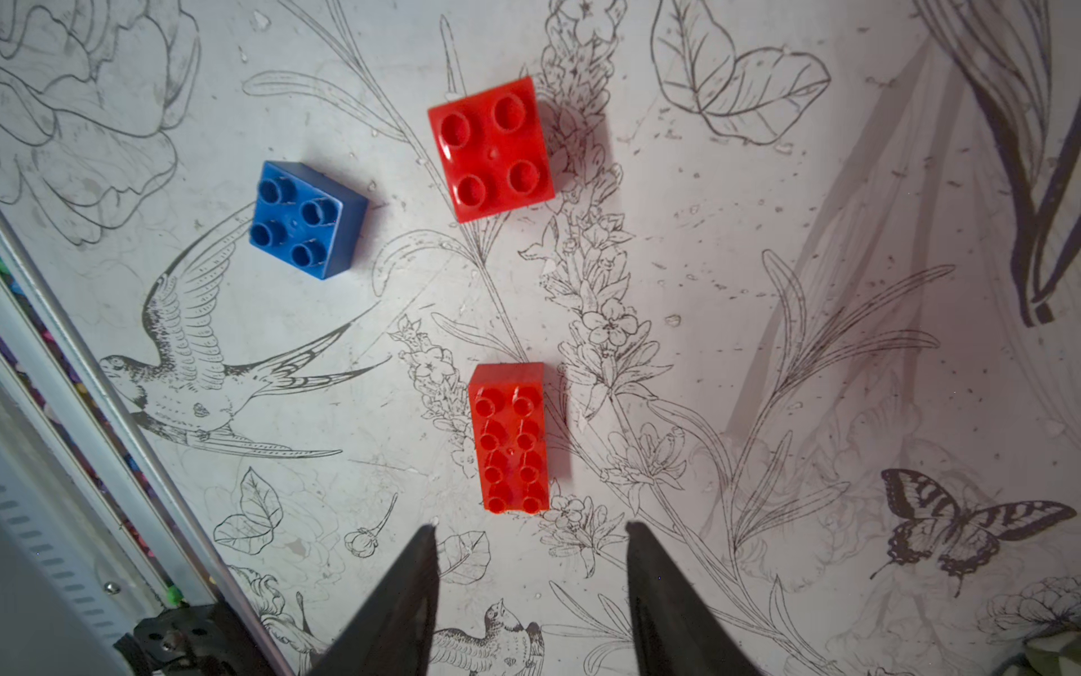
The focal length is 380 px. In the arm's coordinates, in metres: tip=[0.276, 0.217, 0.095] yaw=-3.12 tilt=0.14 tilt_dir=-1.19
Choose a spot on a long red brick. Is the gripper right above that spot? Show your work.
Long red brick: at (510, 437)
Where the gripper would land: (542, 402)
Error right in the image ≈ -0.014 m
Error up in the image ≈ -0.017 m
Image right, in the arm's axes = (cos(yaw), sin(yaw)) = (cos(-3.12), sin(-3.12)) = (-1.000, -0.022)
Image up, in the arm's axes = (-sin(yaw), cos(yaw)) = (0.022, -1.000)
Move = error right * image right + error up * image up = -0.014 * (-1.000, -0.022) + (-0.017) * (0.022, -1.000) = (0.014, 0.017) m
Goal = tip + move = (0.276, 0.217) + (0.014, 0.017) = (0.290, 0.234) m
Distance to move = sqrt(0.014^2 + 0.017^2) = 0.022 m
Lined up (within 0.02 m)? 0.022 >= 0.02, so no
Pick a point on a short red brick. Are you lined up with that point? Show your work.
Short red brick: at (491, 150)
Where the gripper would land: (542, 402)
Error right in the image ≈ -0.016 m
Error up in the image ≈ 0.090 m
Image right, in the arm's axes = (cos(yaw), sin(yaw)) = (cos(-3.12), sin(-3.12)) = (-1.000, -0.022)
Image up, in the arm's axes = (-sin(yaw), cos(yaw)) = (0.022, -1.000)
Move = error right * image right + error up * image up = -0.016 * (-1.000, -0.022) + 0.090 * (0.022, -1.000) = (0.018, -0.090) m
Goal = tip + move = (0.276, 0.217) + (0.018, -0.090) = (0.294, 0.127) m
Distance to move = sqrt(0.018^2 + (-0.090)^2) = 0.092 m
Lined up (within 0.02 m)? 0.092 >= 0.02, so no
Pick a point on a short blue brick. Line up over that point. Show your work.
Short blue brick: at (305, 221)
Where the gripper would land: (542, 402)
Error right in the image ≈ -0.088 m
Error up in the image ≈ 0.069 m
Image right, in the arm's axes = (cos(yaw), sin(yaw)) = (cos(-3.12), sin(-3.12)) = (-1.000, -0.022)
Image up, in the arm's axes = (-sin(yaw), cos(yaw)) = (0.022, -1.000)
Move = error right * image right + error up * image up = -0.088 * (-1.000, -0.022) + 0.069 * (0.022, -1.000) = (0.090, -0.067) m
Goal = tip + move = (0.276, 0.217) + (0.090, -0.067) = (0.366, 0.150) m
Distance to move = sqrt(0.090^2 + (-0.067)^2) = 0.112 m
Lined up before moving (within 0.02 m)? 0.112 >= 0.02, so no
